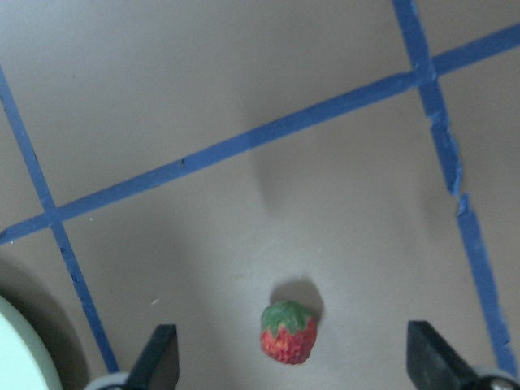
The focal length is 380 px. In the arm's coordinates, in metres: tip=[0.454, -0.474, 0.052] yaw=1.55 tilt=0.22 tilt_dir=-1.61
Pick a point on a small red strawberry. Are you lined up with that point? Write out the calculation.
Small red strawberry: at (289, 329)
Going straight down, the gripper lands at: (304, 288)
Error right in the picture ≈ -0.007 m
Error up in the picture ≈ -0.017 m
Picture right, in the arm's axes = (cos(yaw), sin(yaw)) = (cos(1.55), sin(1.55)) = (0.021, 1.000)
Picture up, in the arm's axes = (-sin(yaw), cos(yaw)) = (-1.000, 0.021)
Move = error right * picture right + error up * picture up = -0.007 * (0.021, 1.000) + (-0.017) * (-1.000, 0.021) = (0.017, -0.007) m
Goal = tip + move = (0.454, -0.474) + (0.017, -0.007) = (0.471, -0.481) m
Distance to move = sqrt(0.017^2 + (-0.007)^2) = 0.018 m
Lined up (within 0.02 m)? 0.018 < 0.02, so yes
